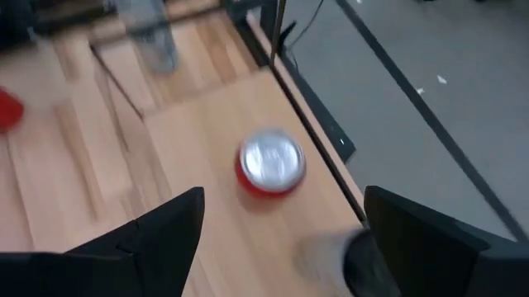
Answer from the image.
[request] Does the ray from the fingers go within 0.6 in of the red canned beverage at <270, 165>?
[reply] No.
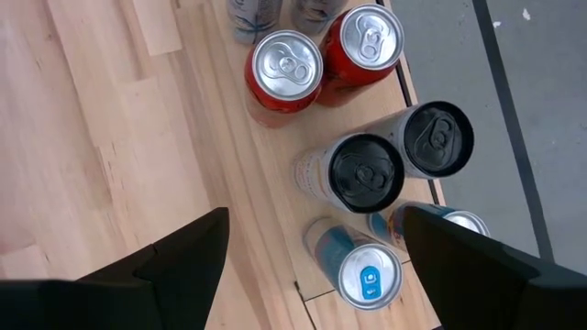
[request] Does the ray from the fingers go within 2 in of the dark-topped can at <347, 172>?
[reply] Yes.
